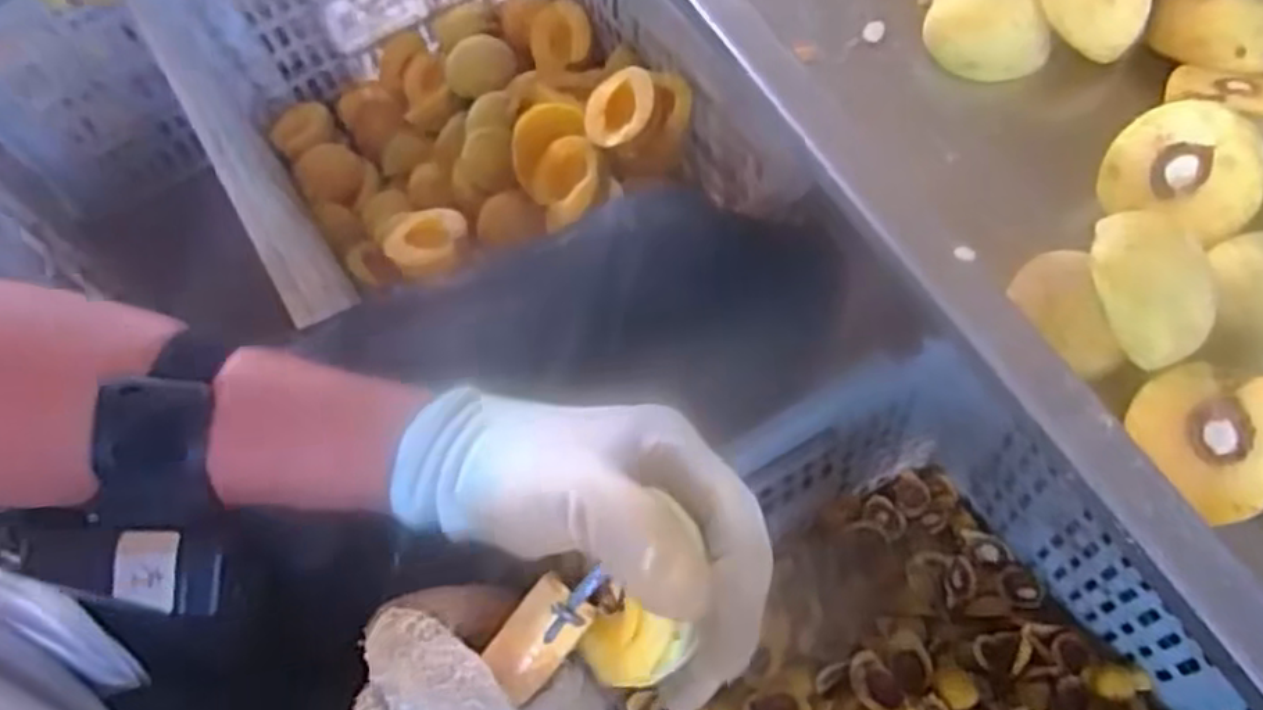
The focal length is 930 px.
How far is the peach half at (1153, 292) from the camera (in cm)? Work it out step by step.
Endpoints: (1153, 210), (1153, 373)
Real size ≈ 6.7 cm
Size in pixels = 373 − 210 = 163 px
Distance = focal length × real size ÷ size in pixels = 930 × 6.7 ÷ 163 = 38.2 cm
